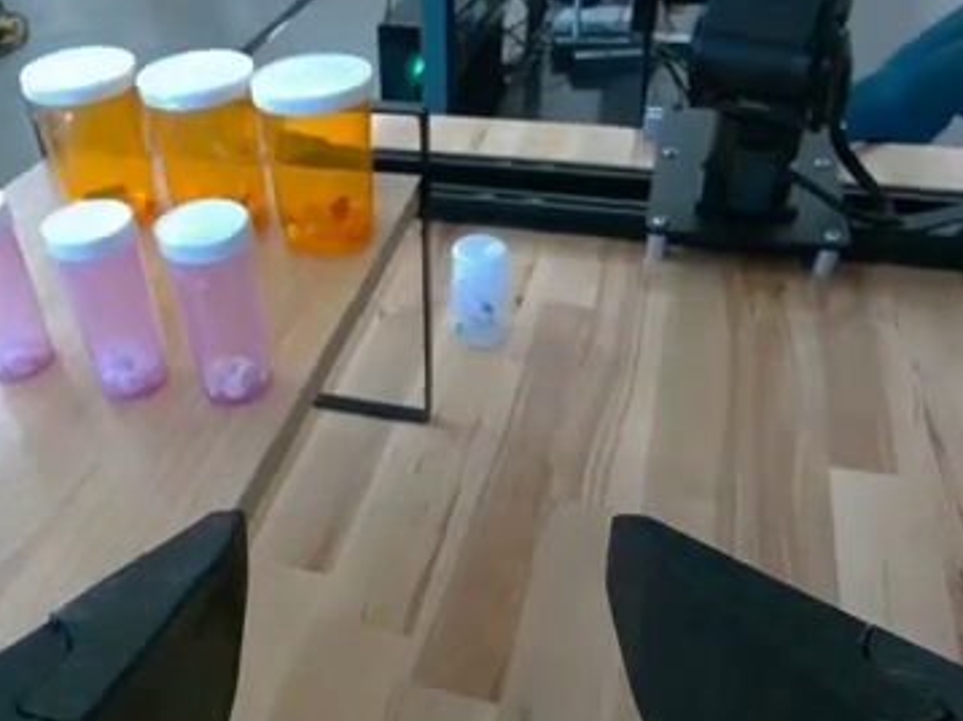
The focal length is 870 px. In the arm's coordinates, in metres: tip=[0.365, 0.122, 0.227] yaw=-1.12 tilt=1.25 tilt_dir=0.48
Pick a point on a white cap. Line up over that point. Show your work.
White cap: at (310, 84)
Where the gripper would land: below the picture
Error right in the picture ≈ -0.034 m
Error up in the picture ≈ 0.245 m
Picture right, in the arm's axes = (cos(yaw), sin(yaw)) = (cos(-1.12), sin(-1.12)) = (0.436, -0.900)
Picture up, in the arm's axes = (-sin(yaw), cos(yaw)) = (0.900, 0.436)
Move = error right * picture right + error up * picture up = -0.034 * (0.436, -0.900) + 0.245 * (0.900, 0.436) = (0.206, 0.137) m
Goal = tip + move = (0.365, 0.122) + (0.206, 0.137) = (0.571, 0.259) m
Length of the move = sqrt(0.206^2 + 0.137^2) = 0.247 m
Lined up before the move (within 0.02 m)? 0.247 >= 0.02, so no
